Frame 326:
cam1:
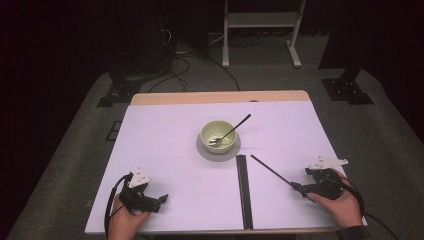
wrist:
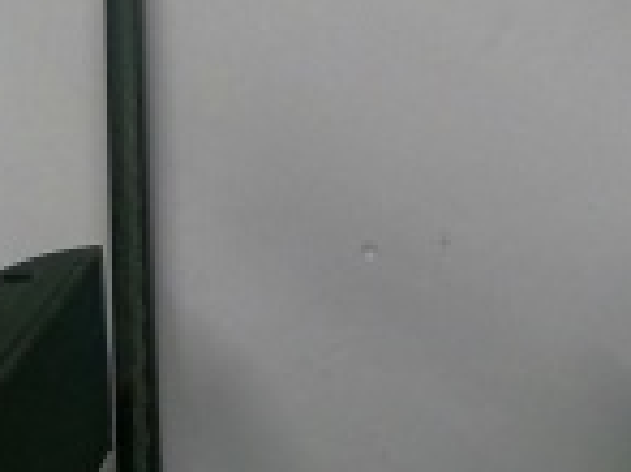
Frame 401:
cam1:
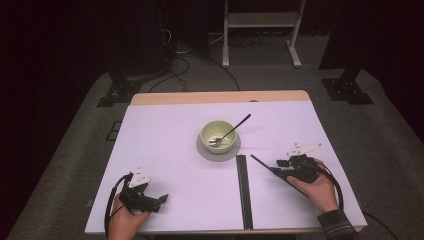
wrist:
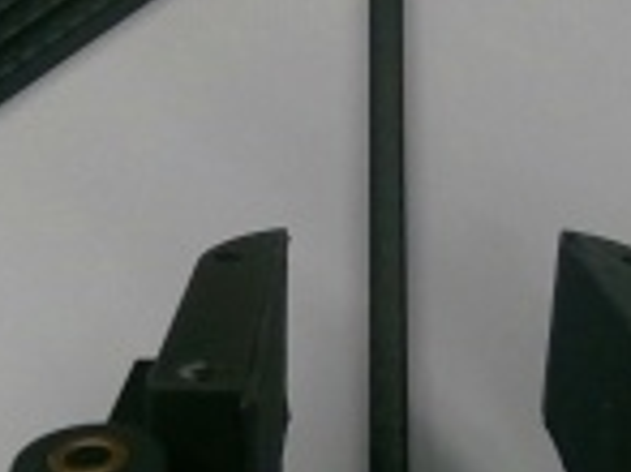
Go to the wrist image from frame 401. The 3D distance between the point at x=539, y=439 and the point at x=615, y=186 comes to 4.3 cm.
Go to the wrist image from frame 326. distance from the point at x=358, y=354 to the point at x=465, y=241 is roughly 2.1 cm
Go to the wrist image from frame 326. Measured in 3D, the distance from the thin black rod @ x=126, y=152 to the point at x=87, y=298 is 4.4 cm.
